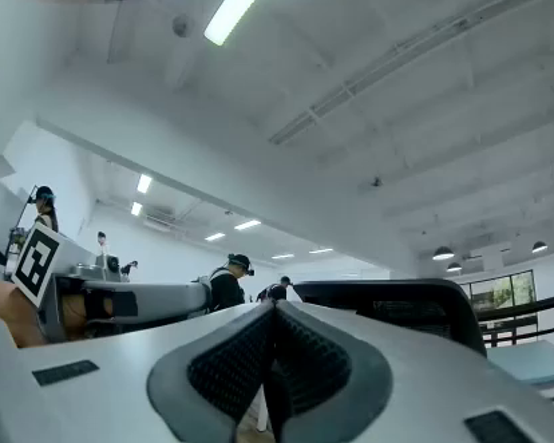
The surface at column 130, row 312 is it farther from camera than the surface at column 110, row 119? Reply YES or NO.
NO.
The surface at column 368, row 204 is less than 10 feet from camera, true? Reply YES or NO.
NO.
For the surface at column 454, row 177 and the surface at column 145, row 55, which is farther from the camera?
The surface at column 454, row 177.
